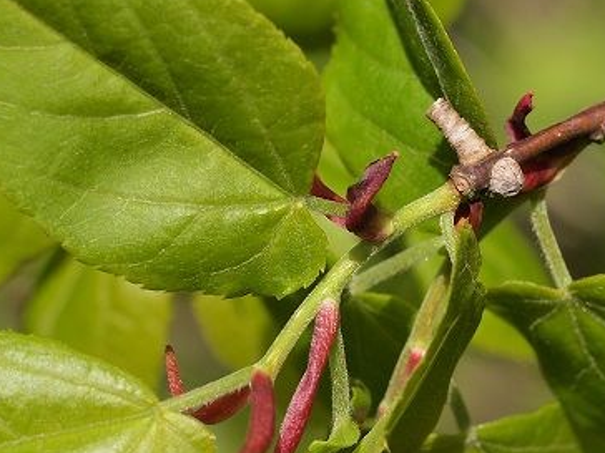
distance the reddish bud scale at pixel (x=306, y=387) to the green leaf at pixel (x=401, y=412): 0.9 cm
